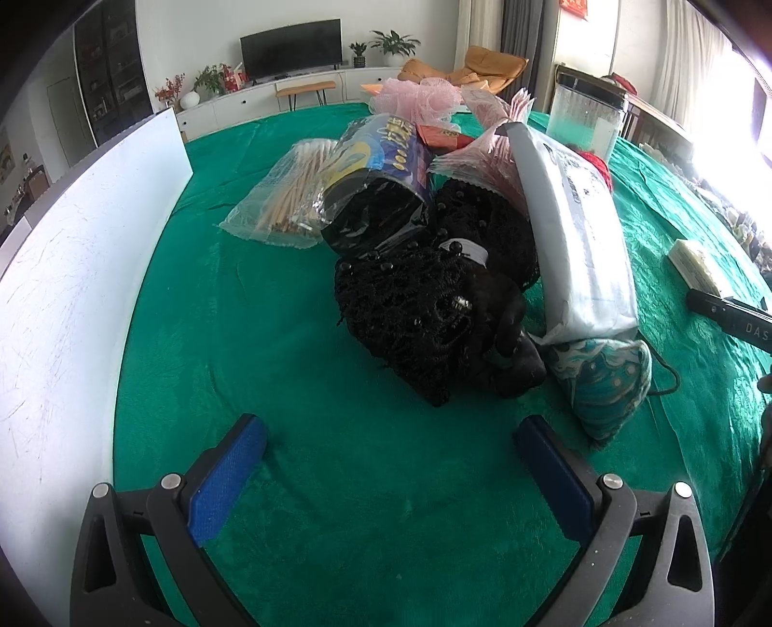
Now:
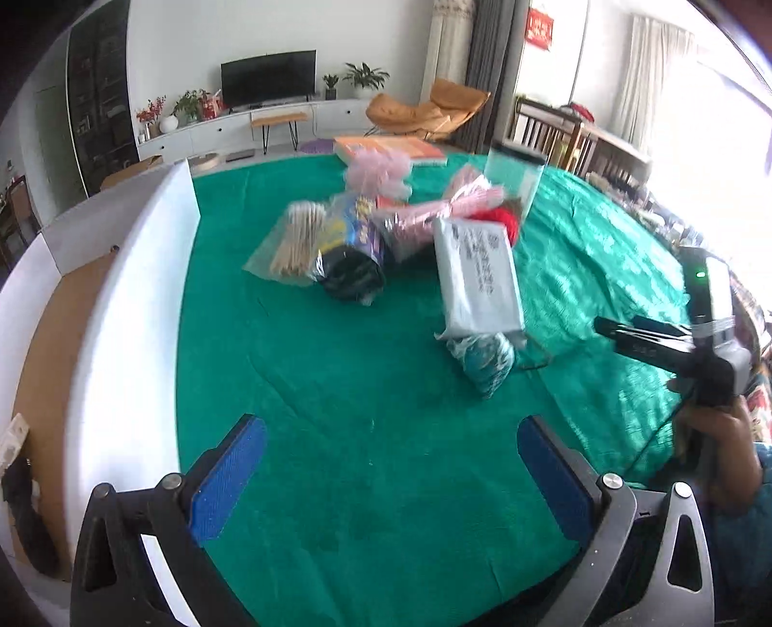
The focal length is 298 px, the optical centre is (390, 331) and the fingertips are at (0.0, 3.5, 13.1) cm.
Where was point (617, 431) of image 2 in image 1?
[725, 477]
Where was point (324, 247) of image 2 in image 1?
[333, 179]
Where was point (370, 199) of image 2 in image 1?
[408, 123]
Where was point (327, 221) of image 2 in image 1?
[342, 149]
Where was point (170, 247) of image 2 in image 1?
[131, 200]
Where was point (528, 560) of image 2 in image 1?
out of view
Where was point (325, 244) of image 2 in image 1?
[335, 174]
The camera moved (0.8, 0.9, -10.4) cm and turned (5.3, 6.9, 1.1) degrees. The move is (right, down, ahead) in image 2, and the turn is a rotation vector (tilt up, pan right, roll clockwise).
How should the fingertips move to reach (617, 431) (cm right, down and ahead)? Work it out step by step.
Match in image 1: (725, 477)
Lens distortion: too large to triangulate
Depth by eye: about 19.0 cm
Right of the camera: about 19.6 cm
Down from the camera: about 8.6 cm
Offset = (right, down, depth) - fingertips = (19.6, 8.6, 19.0) - (0.0, 3.5, 13.1) = (19.6, 5.1, 5.9) cm
Between the fingers? no
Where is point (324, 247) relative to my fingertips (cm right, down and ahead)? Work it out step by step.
Match in image 1: (333, 179)
Lens distortion: too large to triangulate
Depth by eye: about 22.6 cm
Right of the camera: about -5.2 cm
Down from the camera: about -6.7 cm
Offset = (right, down, depth) - fingertips = (-5.2, -6.7, 22.6) - (0.0, 3.5, 13.1) = (-5.2, -10.2, 9.5) cm
Between the fingers? no
